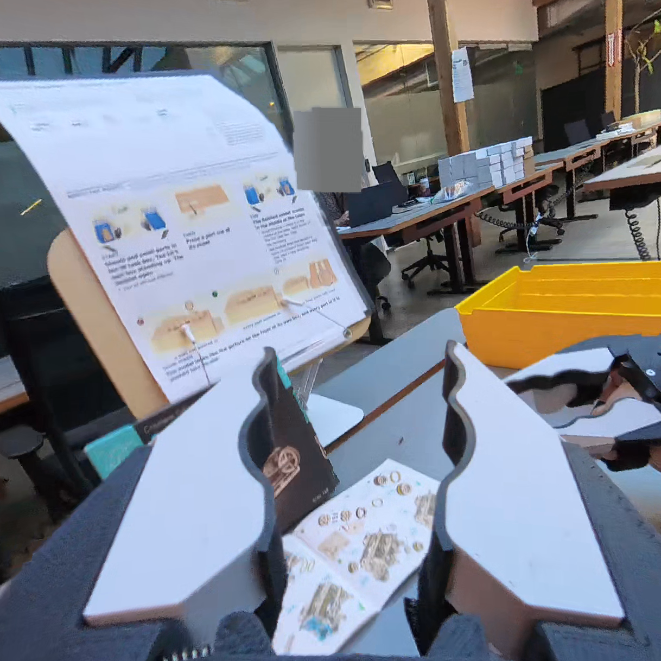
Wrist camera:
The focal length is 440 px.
**Question:** How far from the camera would you say pixel (279, 172) is?
a) 13.6 cm b) 28.8 cm c) 6.4 cm d) 60.7 cm
**Answer:** d

**Question:** Please report the distance between the lens and the dark kit box located at (293, 452).
a) 82.7 cm b) 147.0 cm c) 46.5 cm
**Answer:** c

**Question:** which one closer to camera, pixel (313, 438) or pixel (491, 410)?
a) pixel (491, 410) b) pixel (313, 438)
**Answer:** a

**Question:** How much deeper does pixel (28, 386) sit in the image than pixel (347, 585)?
a) 17.6 cm b) 35.9 cm c) 73.3 cm
**Answer:** c

